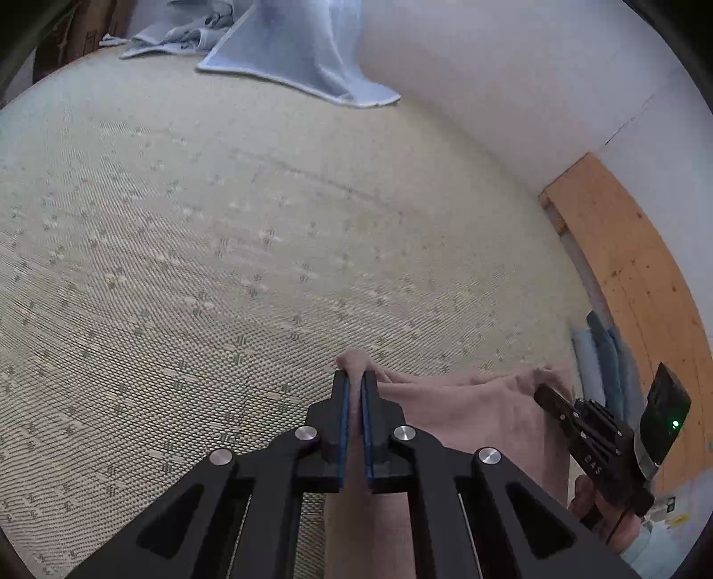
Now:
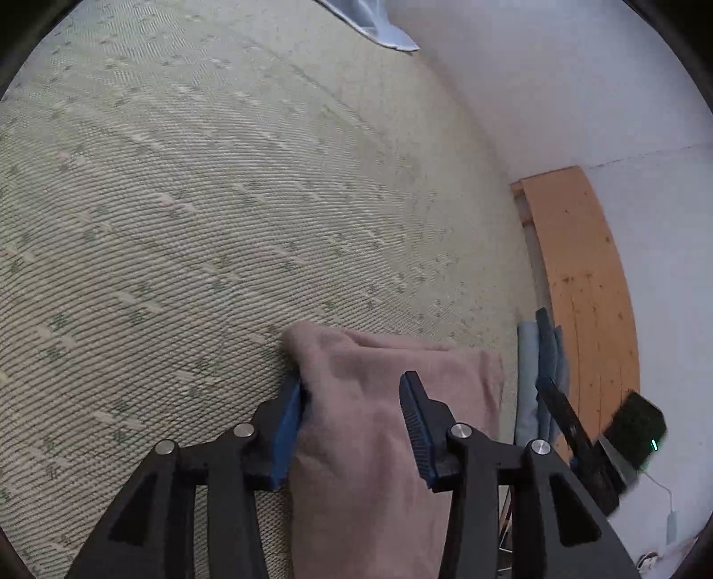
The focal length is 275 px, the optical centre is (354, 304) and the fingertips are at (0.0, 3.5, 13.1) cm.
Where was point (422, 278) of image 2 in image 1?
[439, 320]
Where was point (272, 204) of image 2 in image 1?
[276, 290]
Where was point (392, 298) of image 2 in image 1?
[405, 345]
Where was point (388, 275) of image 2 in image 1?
[397, 326]
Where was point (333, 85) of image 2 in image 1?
[320, 168]
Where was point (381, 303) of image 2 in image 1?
[393, 351]
